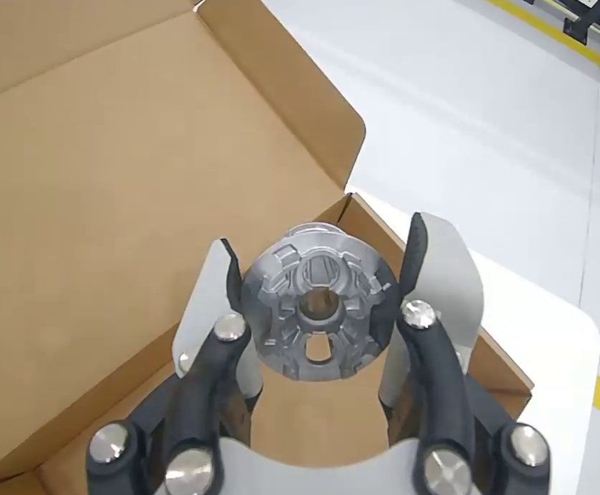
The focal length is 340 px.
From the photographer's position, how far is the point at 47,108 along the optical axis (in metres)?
0.246

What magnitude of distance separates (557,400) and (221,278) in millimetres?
352

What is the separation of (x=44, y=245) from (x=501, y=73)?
1.482 metres

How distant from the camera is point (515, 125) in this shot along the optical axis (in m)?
1.108

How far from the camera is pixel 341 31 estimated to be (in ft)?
3.778

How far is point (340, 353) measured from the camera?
0.387ft

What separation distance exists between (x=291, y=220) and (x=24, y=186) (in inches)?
6.88

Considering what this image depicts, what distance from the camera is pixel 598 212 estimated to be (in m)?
1.039

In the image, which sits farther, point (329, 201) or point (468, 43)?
point (468, 43)

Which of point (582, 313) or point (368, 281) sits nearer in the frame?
point (368, 281)

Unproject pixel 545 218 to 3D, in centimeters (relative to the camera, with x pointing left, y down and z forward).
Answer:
(-76.5, -8.3, 100.3)

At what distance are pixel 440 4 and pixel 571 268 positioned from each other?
1137 mm

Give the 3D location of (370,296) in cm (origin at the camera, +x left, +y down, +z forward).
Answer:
(-2.2, 1.6, 11.3)

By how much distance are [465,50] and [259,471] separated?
1.521 metres

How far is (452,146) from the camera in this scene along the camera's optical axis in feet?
3.423

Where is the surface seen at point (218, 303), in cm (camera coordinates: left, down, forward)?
(2.3, 1.6, 10.1)

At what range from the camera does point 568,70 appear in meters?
1.247

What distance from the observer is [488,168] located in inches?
40.74

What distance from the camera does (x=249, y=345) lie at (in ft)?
0.301

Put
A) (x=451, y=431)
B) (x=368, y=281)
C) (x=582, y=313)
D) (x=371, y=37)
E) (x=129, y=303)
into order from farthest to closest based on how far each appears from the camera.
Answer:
(x=371, y=37) > (x=582, y=313) > (x=129, y=303) > (x=368, y=281) > (x=451, y=431)

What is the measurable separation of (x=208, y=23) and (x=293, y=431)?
1.101 feet

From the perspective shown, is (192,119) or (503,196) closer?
(192,119)

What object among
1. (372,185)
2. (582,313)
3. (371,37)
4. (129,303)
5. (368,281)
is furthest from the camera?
(371,37)
